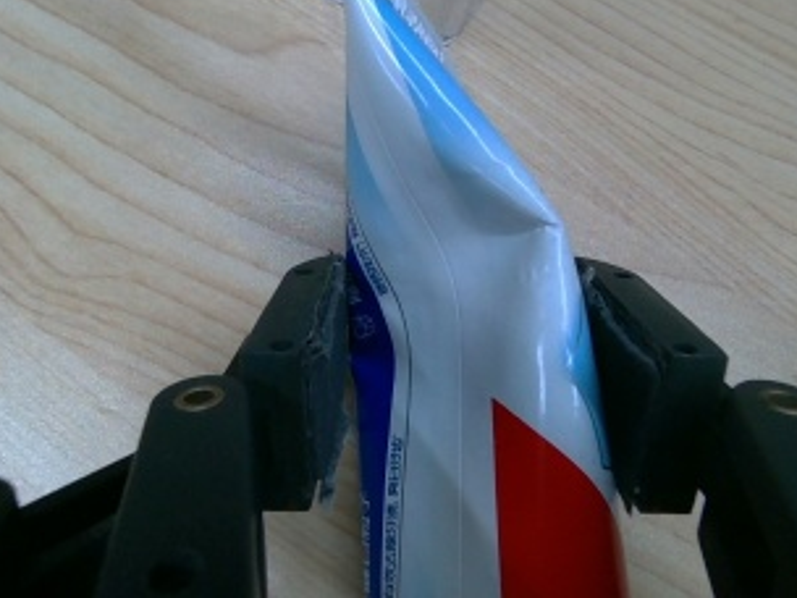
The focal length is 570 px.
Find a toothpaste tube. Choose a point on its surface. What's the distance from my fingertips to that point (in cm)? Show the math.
Where the fingertips would meet: at (455, 316), depth ≈ 11.2 cm
Toothpaste tube: at (486, 476), depth ≈ 7.7 cm
Forward = object depth - fingertip depth = 7.7 - 11.2 = -3.5 cm
Right of the fingertips ≈ 0.1 cm
Down from the fingertips ≈ 1.9 cm
Distance = √(forward² + right² + down²) = √((-3.5)² + 0.1² + 1.9²) = 4.0 cm
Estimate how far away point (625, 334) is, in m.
0.08
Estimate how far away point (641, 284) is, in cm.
8.6
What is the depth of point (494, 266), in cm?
8.2
